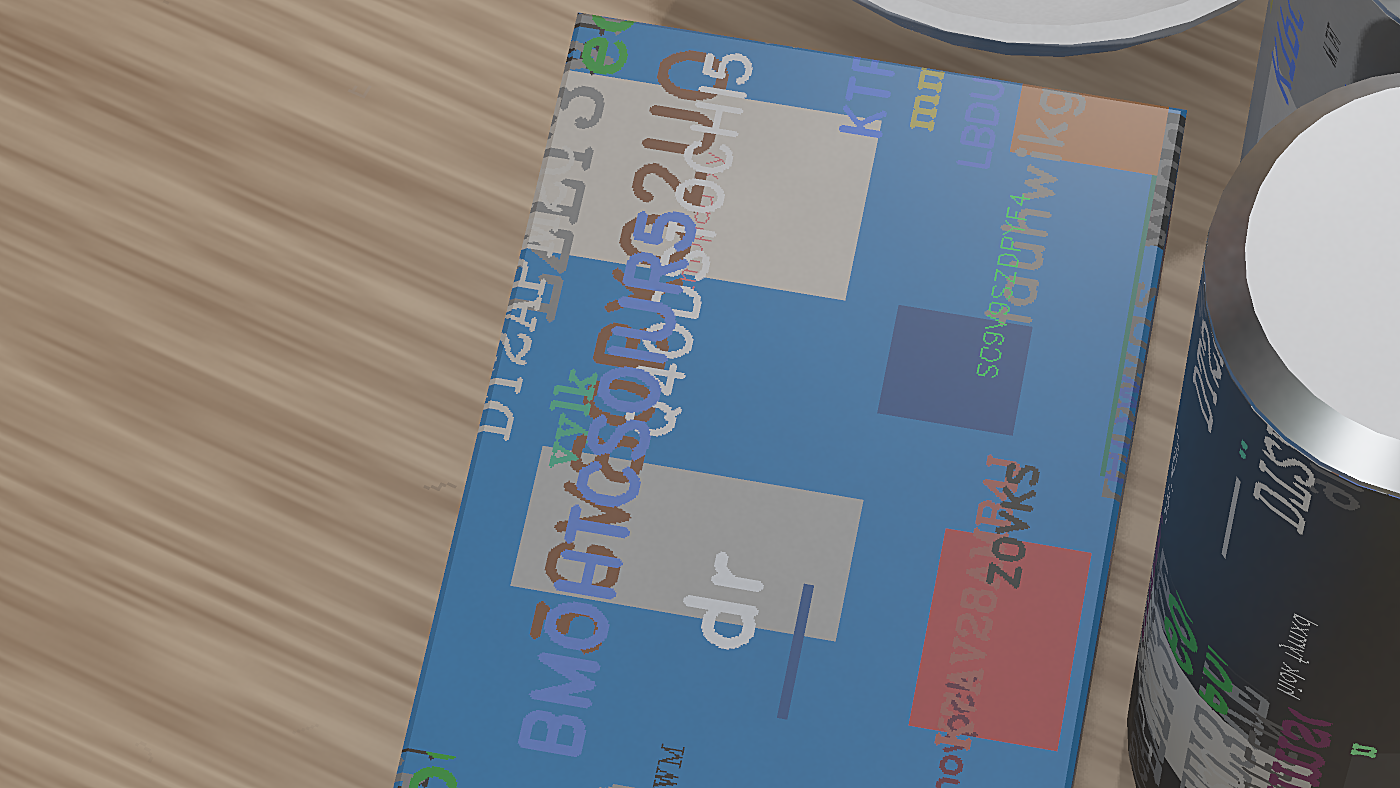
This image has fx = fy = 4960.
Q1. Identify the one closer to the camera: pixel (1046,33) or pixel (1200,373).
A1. Pixel (1200,373) is closer to the camera.

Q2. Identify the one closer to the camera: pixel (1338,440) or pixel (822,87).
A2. Pixel (1338,440) is closer to the camera.

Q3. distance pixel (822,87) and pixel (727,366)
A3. 4.3 centimetres

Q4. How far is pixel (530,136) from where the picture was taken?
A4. That's 69.6 centimetres.

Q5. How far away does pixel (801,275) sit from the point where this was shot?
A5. It's 64.4 centimetres away.

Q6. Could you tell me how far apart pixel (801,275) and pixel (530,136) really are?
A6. Roughly 6.8 centimetres in a straight line.

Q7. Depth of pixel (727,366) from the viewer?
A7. I'd estimate 63.8 centimetres.

